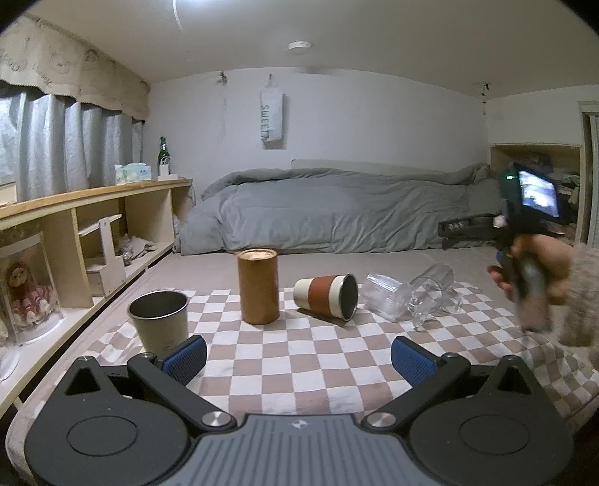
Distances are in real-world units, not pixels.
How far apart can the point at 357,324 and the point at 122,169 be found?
1077 mm

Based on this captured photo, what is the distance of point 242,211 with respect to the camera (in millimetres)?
1146

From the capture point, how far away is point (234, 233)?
3.685ft

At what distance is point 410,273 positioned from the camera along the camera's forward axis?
36.78 inches

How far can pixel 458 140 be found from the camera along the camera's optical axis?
1469 mm

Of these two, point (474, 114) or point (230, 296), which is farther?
point (474, 114)

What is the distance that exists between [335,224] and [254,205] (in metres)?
0.36

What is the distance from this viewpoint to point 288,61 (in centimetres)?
119.2

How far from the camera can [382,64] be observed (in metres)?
1.17

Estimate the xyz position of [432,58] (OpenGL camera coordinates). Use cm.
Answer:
(69.3, 110.7, -99.8)

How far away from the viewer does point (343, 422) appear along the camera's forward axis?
0.198 feet

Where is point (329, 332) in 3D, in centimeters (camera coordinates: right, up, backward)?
(5.1, -9.9, -45.3)

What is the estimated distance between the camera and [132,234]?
1.16 meters

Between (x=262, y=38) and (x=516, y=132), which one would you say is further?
(x=516, y=132)

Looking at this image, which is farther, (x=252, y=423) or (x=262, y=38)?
(x=262, y=38)

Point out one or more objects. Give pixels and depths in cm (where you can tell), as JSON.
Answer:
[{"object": "clear ribbed glass", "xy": [388, 300]}, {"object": "tall wooden cylinder", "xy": [258, 286], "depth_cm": 46.2}, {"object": "checkered cloth", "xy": [300, 359], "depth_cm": 38.5}, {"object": "grey duvet", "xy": [337, 209], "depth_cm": 121.7}, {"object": "clear mug", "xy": [434, 290]}, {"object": "grey metal cup", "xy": [159, 318], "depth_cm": 29.0}]

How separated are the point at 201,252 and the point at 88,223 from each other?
0.54 m

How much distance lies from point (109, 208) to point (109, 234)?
0.49 metres
